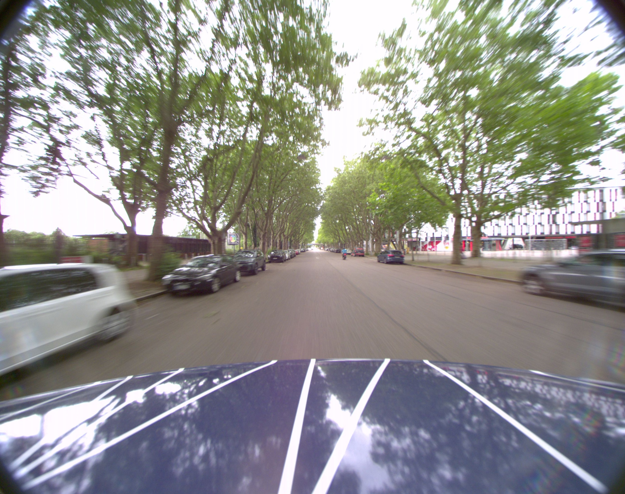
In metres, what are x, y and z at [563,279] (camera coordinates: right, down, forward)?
(7.24, 0.88, 6.37)

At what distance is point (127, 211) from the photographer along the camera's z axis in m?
17.1

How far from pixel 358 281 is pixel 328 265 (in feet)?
32.1

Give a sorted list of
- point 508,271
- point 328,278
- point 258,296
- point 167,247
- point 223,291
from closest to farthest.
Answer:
point 258,296 < point 223,291 < point 167,247 < point 328,278 < point 508,271

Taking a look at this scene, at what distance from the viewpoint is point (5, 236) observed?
394 inches

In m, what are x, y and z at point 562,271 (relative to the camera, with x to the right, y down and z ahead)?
(7.33, 0.64, 6.46)

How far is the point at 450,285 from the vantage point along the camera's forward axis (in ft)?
32.2

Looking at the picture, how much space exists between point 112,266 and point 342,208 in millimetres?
37339

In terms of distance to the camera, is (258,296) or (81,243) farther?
(81,243)

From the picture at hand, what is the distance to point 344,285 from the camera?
9487 millimetres

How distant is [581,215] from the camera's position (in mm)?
64541

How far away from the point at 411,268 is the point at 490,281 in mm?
7285

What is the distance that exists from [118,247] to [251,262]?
13268 mm

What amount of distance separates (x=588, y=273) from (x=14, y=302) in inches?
495

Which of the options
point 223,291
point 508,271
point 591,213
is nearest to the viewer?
point 223,291

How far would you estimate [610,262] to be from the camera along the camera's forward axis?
547cm

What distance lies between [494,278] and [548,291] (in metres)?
5.18

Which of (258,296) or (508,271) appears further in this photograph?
(508,271)

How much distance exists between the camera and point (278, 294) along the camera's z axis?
8041mm

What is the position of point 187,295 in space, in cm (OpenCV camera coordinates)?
(-436, 158, 757)

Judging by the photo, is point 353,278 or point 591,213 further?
point 591,213

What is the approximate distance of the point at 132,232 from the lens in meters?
16.7

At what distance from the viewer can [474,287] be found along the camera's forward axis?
30.7 ft
